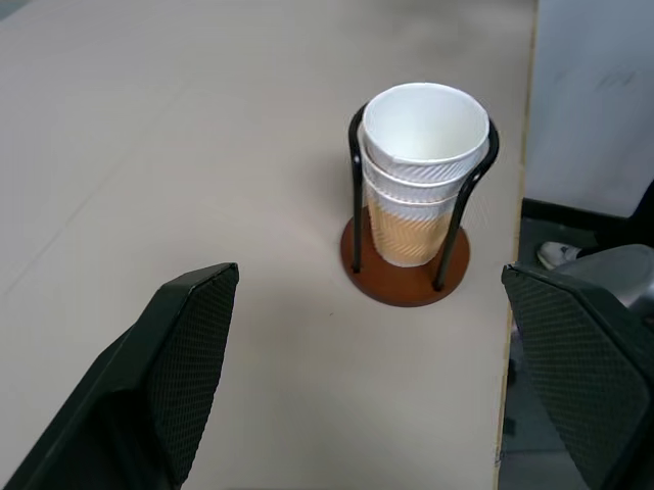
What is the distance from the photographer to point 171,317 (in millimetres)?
69

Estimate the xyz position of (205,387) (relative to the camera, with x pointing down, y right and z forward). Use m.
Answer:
(0.028, -0.024, 0.080)

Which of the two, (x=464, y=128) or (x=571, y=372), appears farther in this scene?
(x=464, y=128)

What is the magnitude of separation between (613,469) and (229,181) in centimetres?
37.6

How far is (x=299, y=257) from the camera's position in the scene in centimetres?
33.9

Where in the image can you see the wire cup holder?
(411, 274)

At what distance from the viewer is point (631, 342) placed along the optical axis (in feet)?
0.21

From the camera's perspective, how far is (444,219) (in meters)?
0.25

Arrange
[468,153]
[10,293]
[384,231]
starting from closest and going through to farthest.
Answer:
[468,153] → [384,231] → [10,293]

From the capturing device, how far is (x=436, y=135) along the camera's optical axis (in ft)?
0.82

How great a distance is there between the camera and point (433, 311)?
0.993 feet

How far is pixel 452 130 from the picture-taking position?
243mm

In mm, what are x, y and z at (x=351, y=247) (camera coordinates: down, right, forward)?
(1, 19, 333)

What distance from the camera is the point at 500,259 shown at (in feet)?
1.05

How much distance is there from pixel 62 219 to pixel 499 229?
40.5 centimetres

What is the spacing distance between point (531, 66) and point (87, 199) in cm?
50.5

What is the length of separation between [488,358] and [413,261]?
0.09 meters

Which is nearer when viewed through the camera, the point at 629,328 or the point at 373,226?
the point at 629,328
